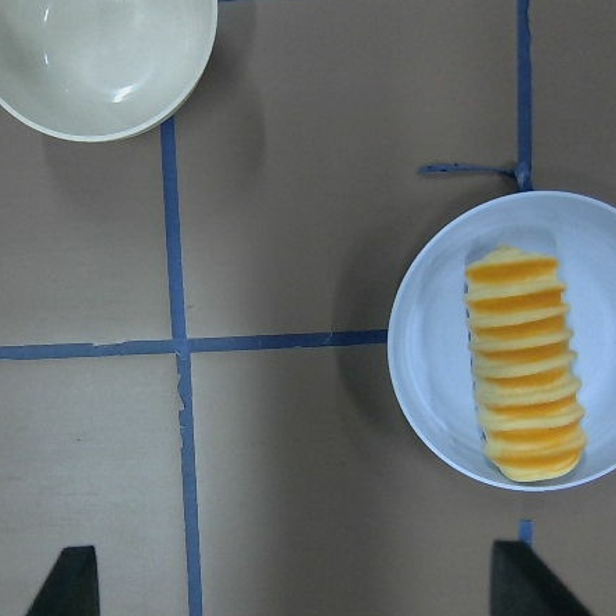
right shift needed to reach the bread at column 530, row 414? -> yes
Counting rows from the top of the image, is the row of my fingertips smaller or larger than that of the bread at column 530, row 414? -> larger
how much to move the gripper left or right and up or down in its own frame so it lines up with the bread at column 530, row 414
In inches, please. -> right 6.7 in, down 1.1 in
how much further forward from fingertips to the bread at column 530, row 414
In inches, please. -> about 9.8 in
